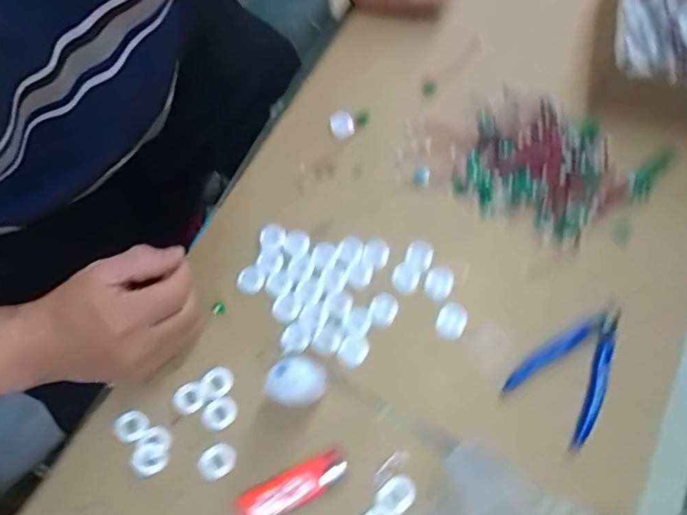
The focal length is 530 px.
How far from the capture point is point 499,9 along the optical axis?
1.894 ft

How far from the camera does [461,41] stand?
564 mm

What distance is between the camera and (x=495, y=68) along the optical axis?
0.543 metres

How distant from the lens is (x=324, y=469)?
0.397 metres

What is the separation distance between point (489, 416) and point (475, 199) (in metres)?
0.192

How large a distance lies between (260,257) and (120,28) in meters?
0.212

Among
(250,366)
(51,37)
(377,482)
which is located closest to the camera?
(51,37)

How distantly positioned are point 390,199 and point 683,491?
32.5 centimetres

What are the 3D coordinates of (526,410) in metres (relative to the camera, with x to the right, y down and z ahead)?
(0.144, 0.120, 0.413)

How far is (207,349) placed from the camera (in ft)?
1.482

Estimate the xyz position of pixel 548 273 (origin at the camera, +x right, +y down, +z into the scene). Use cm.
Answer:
(17.8, 1.4, 45.9)

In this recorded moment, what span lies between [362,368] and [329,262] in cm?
9.8

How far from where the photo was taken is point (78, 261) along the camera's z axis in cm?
56.1

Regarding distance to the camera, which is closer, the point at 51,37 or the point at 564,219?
the point at 51,37

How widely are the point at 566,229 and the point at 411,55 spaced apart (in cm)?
24.8

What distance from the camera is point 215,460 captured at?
1.354 feet

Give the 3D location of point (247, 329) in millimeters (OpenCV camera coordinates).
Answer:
(-82, 62, 454)

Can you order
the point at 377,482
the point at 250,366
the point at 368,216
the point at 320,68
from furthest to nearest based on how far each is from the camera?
the point at 320,68 > the point at 368,216 > the point at 250,366 > the point at 377,482

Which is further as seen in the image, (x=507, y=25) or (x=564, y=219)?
(x=507, y=25)

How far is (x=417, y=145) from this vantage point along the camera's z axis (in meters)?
0.503

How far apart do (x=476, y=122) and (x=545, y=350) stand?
23.4cm

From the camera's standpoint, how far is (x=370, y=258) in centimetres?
46.4

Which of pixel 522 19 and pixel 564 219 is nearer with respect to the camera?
pixel 564 219
